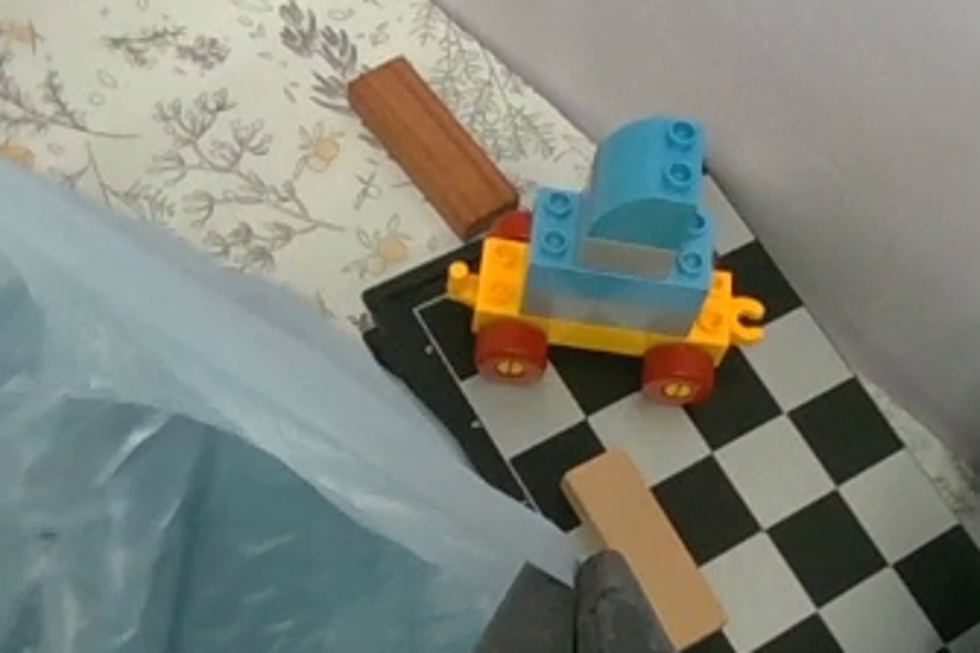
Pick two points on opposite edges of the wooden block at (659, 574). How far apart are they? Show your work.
Actual size ≈ 7.6 cm
Endpoints: (588, 459), (699, 639)
Size in the image = sqrt((699 - 588)^2 + (639 - 459)^2) = 211 px
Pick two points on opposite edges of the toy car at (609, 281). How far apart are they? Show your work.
Actual size ≈ 9.5 cm
Endpoints: (473, 330), (711, 246)
Size in the image = sqrt((711 - 473)^2 + (330 - 246)^2) = 252 px
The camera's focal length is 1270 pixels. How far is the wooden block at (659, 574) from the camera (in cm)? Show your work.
Depth = focal length * actual size / size in the image = 1270 * 7.6 / 211 = 45.7 cm
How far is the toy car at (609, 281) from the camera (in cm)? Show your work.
Depth = focal length * actual size / size in the image = 1270 * 9.5 / 252 = 47.9 cm
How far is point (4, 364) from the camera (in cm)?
20.6
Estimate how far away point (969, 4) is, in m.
0.390
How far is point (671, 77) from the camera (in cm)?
51.9
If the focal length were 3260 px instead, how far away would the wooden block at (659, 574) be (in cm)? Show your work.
Depth = focal length * actual size / size in the image = 3260 * 7.6 / 211 = 117.4 cm
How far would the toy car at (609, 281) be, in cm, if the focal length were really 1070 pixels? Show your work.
Depth = focal length * actual size / size in the image = 1070 * 9.5 / 252 = 40.3 cm
